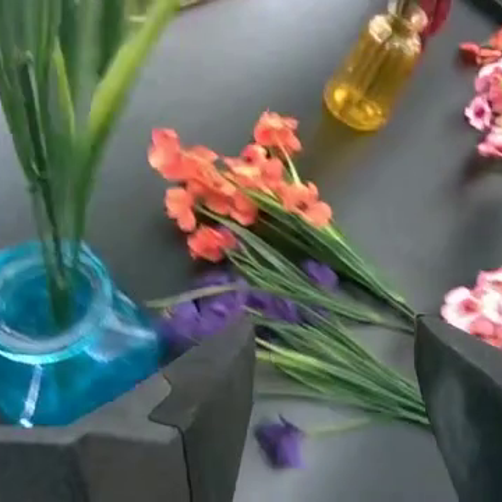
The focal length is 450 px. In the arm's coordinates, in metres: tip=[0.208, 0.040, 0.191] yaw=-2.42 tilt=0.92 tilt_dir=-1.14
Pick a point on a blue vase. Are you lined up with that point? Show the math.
Blue vase: at (82, 361)
Going straight down, the gripper lands at: (200, 441)
Gap right in the image: about -0.066 m
Gap up in the image: about 0.016 m
Image right, in the arm's axes = (cos(yaw), sin(yaw)) = (cos(-2.42), sin(-2.42)) = (-0.751, -0.661)
Image up, in the arm's axes = (-sin(yaw), cos(yaw)) = (0.661, -0.751)
Move = gap right * image right + gap up * image up = -0.066 * (-0.751, -0.661) + 0.016 * (0.661, -0.751) = (0.060, 0.032) m
Target = tip + move = (0.208, 0.040) + (0.060, 0.032) = (0.268, 0.072) m
Length of the move = sqrt(0.060^2 + 0.032^2) = 0.068 m
Lined up (within 0.02 m)? 0.068 >= 0.02, so no
